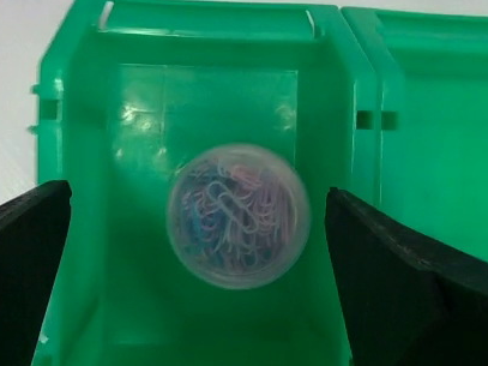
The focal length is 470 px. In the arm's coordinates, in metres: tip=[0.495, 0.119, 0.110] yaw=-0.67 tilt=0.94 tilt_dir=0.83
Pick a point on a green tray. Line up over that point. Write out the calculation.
Green tray: at (150, 82)
Where the gripper would land: (187, 190)
Offset right in the picture ≈ -0.019 m
Offset up in the picture ≈ 0.053 m
Picture right, in the arm's axes = (cos(yaw), sin(yaw)) = (cos(-0.67), sin(-0.67)) = (0.784, -0.621)
Picture up, in the arm's axes = (-sin(yaw), cos(yaw)) = (0.621, 0.784)
Move = offset right × picture right + offset up × picture up = -0.019 × (0.784, -0.621) + 0.053 × (0.621, 0.784) = (0.018, 0.053) m
Target = tip + move = (0.495, 0.119) + (0.018, 0.053) = (0.513, 0.172) m
Distance to move = √(0.018² + 0.053²) = 0.056 m
Lined up to begin with (within 0.02 m)? 0.056 ≥ 0.02, so no
